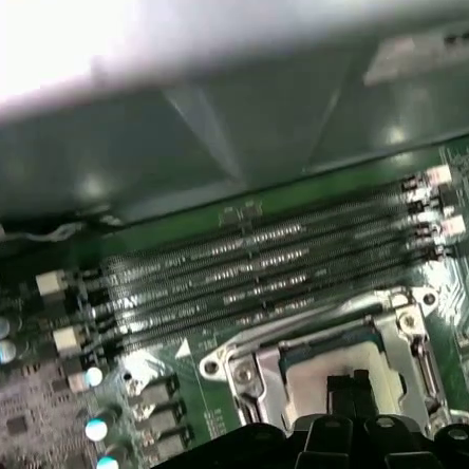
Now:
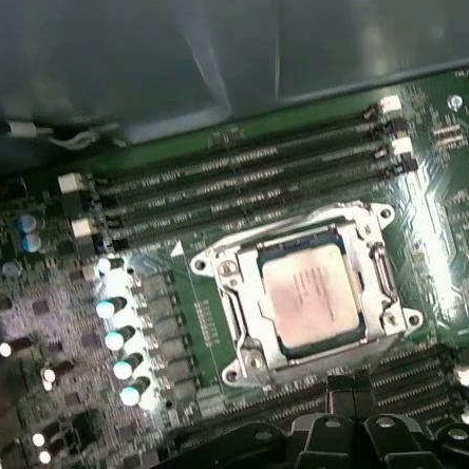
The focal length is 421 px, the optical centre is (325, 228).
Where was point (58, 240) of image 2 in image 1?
[39, 342]
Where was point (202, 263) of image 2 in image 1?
[213, 365]
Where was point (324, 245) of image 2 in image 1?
[359, 342]
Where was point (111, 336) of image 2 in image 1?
[104, 463]
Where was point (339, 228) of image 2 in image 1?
[376, 321]
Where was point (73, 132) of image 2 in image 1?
[54, 222]
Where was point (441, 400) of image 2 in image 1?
out of view
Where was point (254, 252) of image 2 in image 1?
[275, 353]
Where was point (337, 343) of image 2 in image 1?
hidden
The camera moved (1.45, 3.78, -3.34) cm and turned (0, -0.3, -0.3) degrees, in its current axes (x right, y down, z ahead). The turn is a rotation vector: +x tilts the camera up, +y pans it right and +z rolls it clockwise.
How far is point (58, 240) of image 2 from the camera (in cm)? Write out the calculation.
Match in image 1: (39, 342)
Lens distortion: small
Corrected for the turn = (39, 342) rotated by (0, 0.3, 0.3) degrees = (42, 340)
Disparity in y = 340 − 240 = 100 px
Pixels from centre = 340 − 228 = 112 px
Depth = (focal length × move down − pixels from centre × move ahead) / disparity = (421 × 3.78 − 112 × (-3.34)) / 100 = (1591.38 − (-374.08)) / 100 = 1965.46 / 100 = 19.7 cm
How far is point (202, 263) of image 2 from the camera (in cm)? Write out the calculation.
Match in image 1: (213, 365)
Lens distortion: small
Corrected for the turn = (213, 365) rotated by (0, 0.3, 0.3) degrees = (215, 364)
Disparity in y = 364 − 263 = 101 px
Pixels from centre = 364 − 228 = 136 px
Depth = (focal length × move down − pixels from centre × move ahead) / disparity = (421 × 3.78 − 136 × (-3.34)) / 101 = (1591.38 − (-454.24)) / 101 = 2045.62 / 101 = 20.3 cm
